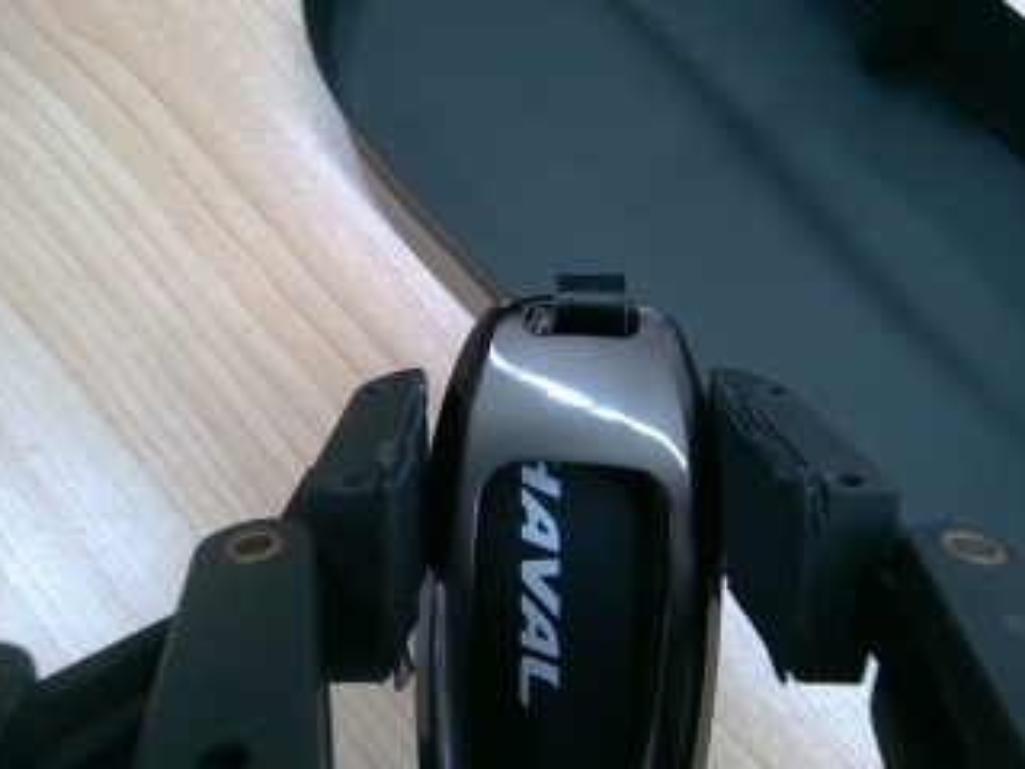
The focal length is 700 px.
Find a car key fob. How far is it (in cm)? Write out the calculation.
Location: (568, 626)
Endpoints: (428, 518), (716, 531)
Size in the image = sqrt((716 - 428)**2 + (531 - 518)**2) = 288 px
Physical size ~ 3.5 cm
Depth = focal length * physical size / size in the image = 700 * 3.5 / 288 = 8.5 cm
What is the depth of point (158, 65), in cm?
22.4
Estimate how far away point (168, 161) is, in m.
0.22
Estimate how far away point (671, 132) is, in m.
0.22
